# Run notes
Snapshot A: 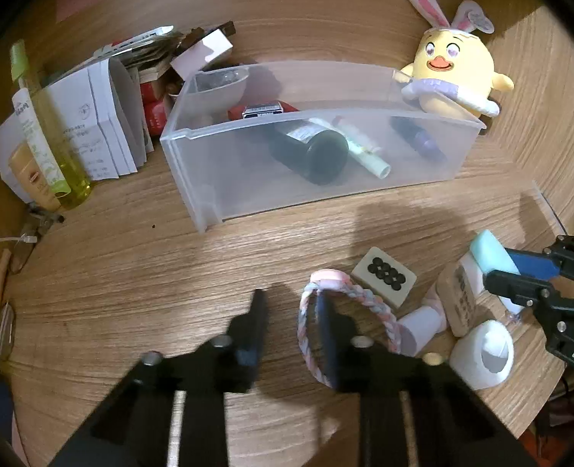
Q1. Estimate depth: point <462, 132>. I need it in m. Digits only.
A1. 0.144

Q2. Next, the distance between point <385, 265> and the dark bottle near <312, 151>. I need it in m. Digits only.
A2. 0.079

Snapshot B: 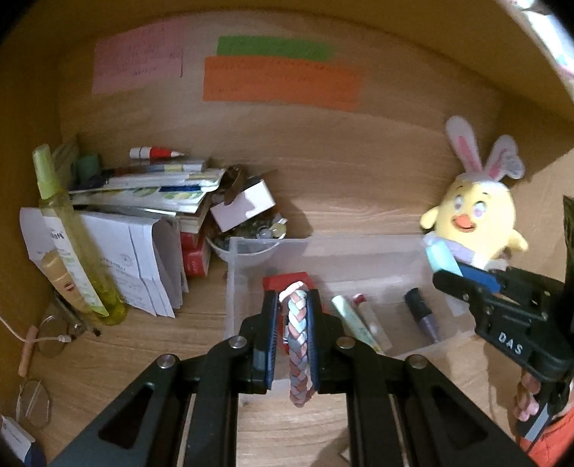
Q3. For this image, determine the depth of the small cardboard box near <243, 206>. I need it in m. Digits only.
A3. 0.274

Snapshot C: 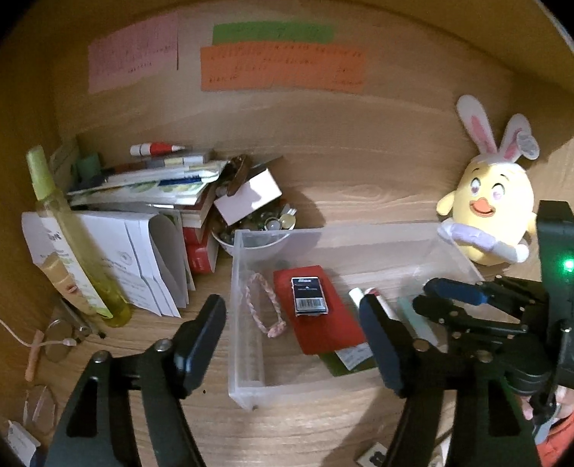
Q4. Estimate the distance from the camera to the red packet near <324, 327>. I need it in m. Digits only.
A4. 0.180

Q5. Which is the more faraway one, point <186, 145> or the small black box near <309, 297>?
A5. point <186, 145>

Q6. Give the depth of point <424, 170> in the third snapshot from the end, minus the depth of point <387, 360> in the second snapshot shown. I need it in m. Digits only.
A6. 0.110

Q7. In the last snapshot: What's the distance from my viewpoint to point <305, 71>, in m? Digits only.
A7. 0.240

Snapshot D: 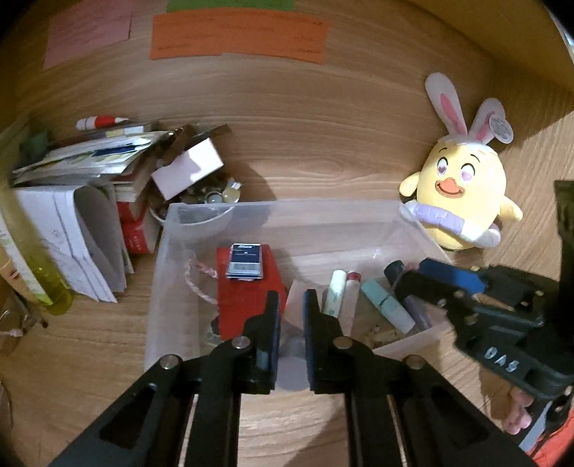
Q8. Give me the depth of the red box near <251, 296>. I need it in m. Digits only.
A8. 0.171

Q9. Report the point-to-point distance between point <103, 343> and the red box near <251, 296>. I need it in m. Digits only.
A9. 0.160

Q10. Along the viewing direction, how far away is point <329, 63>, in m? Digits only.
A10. 0.234

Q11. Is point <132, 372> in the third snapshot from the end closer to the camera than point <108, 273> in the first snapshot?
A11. no

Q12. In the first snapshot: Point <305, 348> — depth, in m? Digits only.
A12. 0.109

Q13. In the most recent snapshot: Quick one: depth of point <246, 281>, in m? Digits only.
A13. 0.186

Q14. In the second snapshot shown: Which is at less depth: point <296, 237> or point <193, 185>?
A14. point <193, 185>

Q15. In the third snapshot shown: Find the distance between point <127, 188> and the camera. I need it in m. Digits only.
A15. 0.195

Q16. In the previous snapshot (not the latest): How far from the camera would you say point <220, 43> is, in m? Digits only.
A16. 0.205

